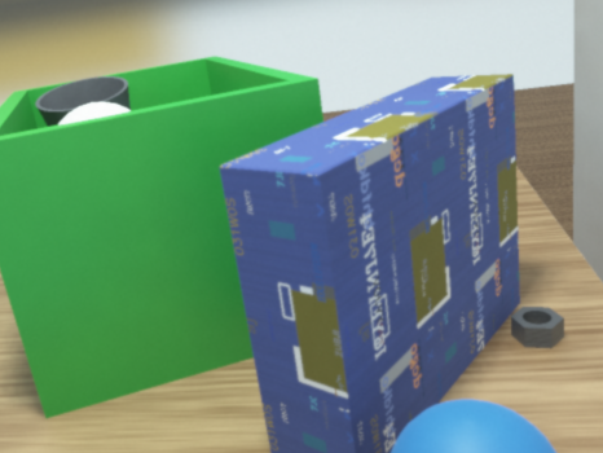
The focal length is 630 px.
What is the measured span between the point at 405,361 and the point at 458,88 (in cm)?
15.7

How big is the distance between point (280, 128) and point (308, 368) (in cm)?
15.2

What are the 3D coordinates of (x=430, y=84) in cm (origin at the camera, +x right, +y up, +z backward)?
(7.8, 8.6, -38.5)

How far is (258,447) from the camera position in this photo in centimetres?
33.2

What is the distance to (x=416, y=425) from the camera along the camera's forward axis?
0.244m

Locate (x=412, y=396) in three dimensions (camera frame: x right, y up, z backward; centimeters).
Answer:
(5.5, -8.5, -32.1)

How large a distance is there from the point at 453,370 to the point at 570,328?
9.3 centimetres

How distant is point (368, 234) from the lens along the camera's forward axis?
27.0 centimetres

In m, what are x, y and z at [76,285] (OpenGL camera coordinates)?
(-0.130, -0.034, -0.360)

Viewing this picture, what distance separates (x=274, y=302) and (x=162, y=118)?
0.134 m

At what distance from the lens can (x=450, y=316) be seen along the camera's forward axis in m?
0.348

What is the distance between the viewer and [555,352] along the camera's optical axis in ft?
1.242

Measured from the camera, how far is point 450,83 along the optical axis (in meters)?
0.379

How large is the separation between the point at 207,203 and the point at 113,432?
0.464ft

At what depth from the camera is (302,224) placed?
252mm

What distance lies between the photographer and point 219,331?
39.9 cm

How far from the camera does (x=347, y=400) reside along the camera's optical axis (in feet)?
0.897
